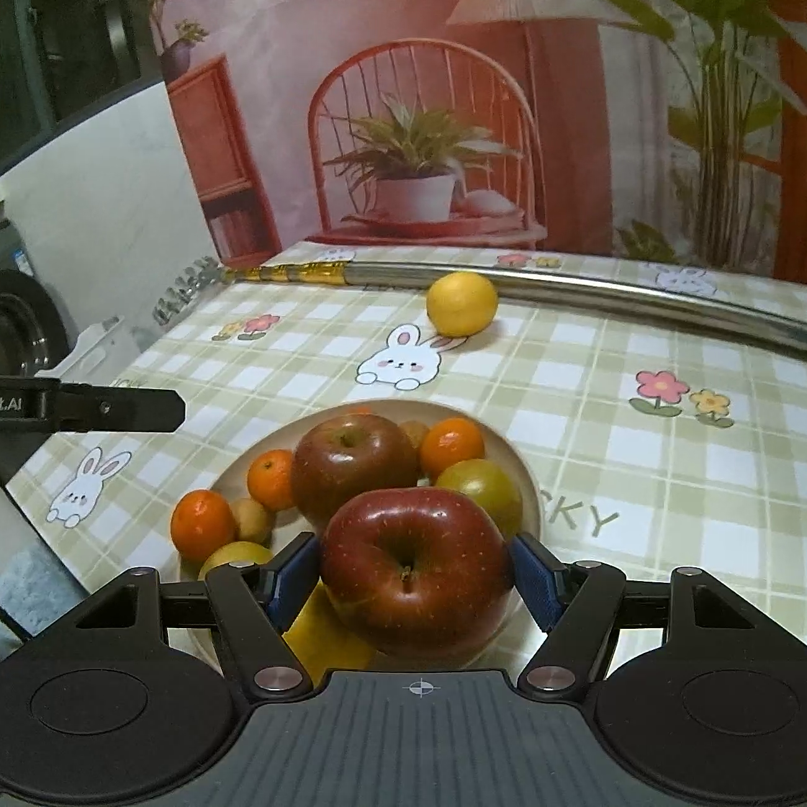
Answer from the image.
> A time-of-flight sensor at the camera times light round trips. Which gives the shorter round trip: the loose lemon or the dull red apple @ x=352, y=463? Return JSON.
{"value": "the dull red apple"}
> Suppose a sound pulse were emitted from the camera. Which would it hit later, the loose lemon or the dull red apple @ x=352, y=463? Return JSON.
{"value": "the loose lemon"}
